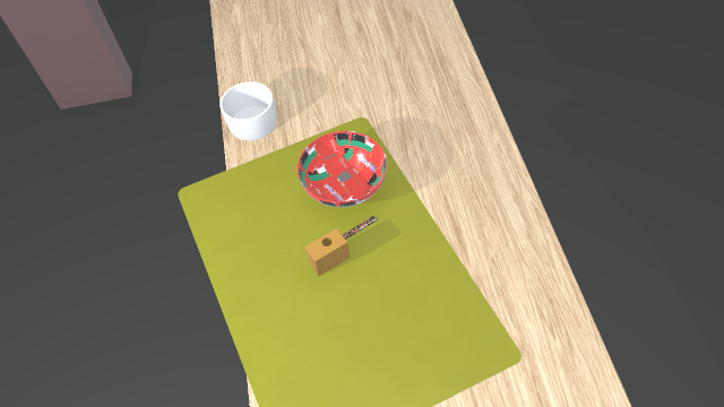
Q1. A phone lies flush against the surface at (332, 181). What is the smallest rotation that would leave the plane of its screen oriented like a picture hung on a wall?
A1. 90°

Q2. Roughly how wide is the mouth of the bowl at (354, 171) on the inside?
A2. 15.8 cm

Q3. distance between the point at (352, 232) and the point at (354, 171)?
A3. 13.5 cm

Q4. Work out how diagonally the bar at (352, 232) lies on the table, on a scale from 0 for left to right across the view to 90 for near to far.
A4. 35°

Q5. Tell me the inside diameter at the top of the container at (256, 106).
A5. 9.6 cm

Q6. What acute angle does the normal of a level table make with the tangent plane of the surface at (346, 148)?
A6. 36°

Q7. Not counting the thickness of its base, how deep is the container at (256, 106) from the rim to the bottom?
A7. 6.1 cm

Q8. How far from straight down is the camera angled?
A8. 35°

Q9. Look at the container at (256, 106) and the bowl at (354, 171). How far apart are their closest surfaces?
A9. 12.4 cm

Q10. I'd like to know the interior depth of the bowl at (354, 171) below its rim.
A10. 5.9 cm

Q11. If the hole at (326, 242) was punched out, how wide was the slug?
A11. 1.7 cm

